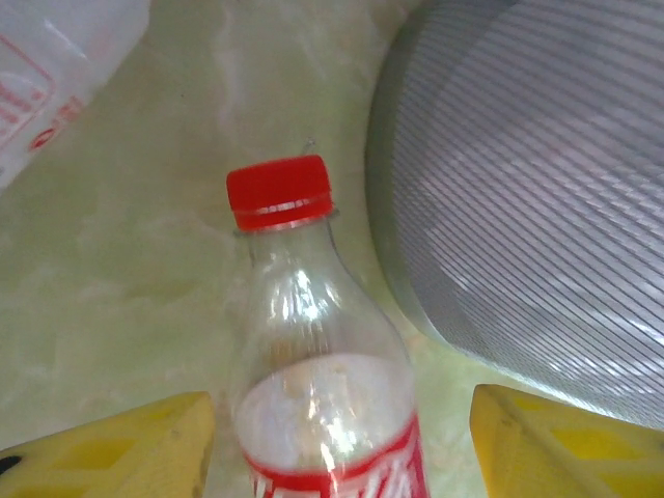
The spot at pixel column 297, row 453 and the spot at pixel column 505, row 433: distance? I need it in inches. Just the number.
2.2

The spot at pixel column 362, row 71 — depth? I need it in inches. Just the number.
6.8

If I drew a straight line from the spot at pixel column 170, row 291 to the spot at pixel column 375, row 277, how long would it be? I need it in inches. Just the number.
3.6

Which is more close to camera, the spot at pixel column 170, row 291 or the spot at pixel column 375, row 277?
spot at pixel column 170, row 291

